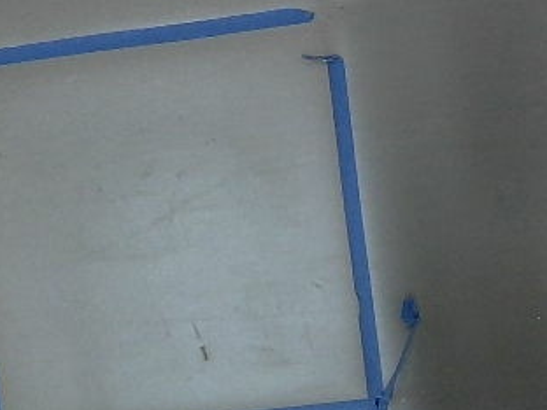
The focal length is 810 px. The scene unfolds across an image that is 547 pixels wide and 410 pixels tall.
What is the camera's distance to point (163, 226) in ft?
1.638

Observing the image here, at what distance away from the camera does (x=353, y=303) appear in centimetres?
49.0

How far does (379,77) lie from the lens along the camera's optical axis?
0.472m

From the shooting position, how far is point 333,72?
47.5 centimetres

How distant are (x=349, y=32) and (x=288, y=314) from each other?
6.81 inches

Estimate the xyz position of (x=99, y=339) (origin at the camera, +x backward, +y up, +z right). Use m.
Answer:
(-0.513, -0.083, -0.107)

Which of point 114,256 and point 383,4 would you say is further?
point 114,256

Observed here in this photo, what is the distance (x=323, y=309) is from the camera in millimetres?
493

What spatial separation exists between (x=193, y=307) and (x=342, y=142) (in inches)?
5.35

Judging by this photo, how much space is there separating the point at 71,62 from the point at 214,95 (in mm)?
88

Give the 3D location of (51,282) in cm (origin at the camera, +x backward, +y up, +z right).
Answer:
(-51.2, -4.8, -13.6)

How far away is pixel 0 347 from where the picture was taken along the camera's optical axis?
52.1cm

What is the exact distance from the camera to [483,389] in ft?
1.594

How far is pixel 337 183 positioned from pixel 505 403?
0.553ft

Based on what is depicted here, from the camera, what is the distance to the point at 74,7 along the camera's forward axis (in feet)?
1.609

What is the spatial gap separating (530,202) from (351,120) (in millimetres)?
116

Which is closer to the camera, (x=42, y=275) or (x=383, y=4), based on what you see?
(x=383, y=4)

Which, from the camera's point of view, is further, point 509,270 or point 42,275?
point 42,275

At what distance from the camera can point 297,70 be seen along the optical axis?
18.82 inches

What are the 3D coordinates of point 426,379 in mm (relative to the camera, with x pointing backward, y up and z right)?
(-490, -106, 93)

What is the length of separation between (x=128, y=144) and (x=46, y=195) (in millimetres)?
60
